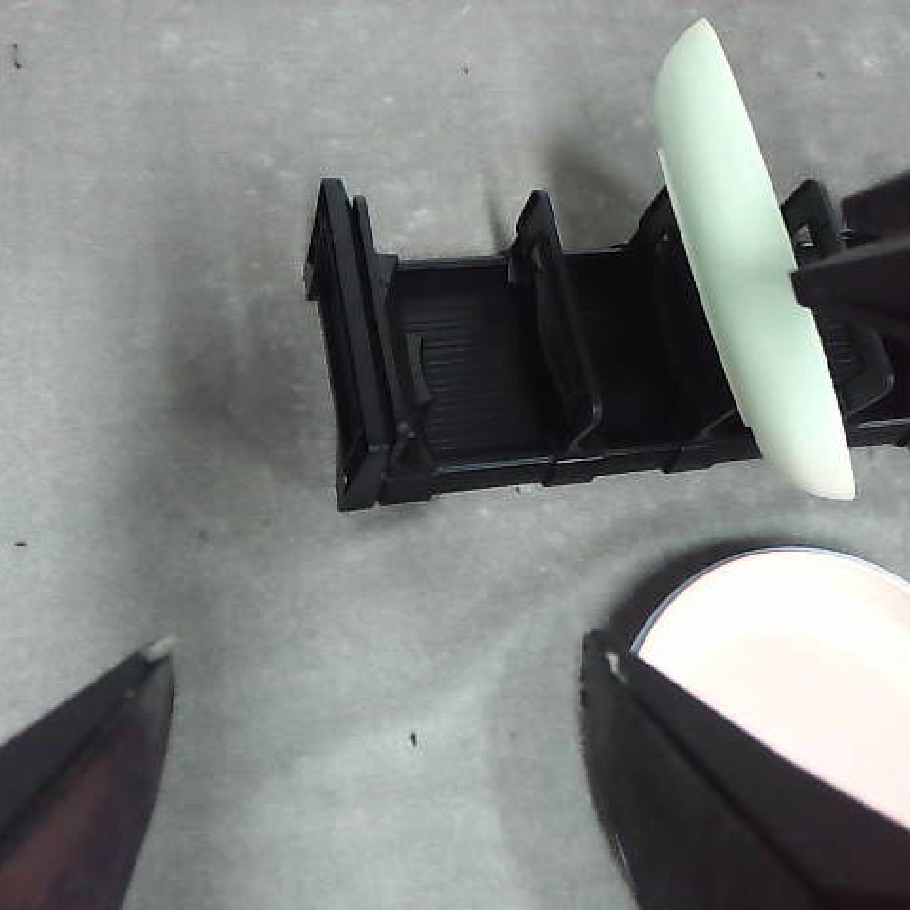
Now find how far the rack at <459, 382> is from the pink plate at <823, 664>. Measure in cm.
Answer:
21.3 centimeters.
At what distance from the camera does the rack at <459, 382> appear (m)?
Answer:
0.413 meters.
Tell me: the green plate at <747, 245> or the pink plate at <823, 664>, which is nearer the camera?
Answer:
The green plate.
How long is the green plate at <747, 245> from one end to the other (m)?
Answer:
0.174 meters.
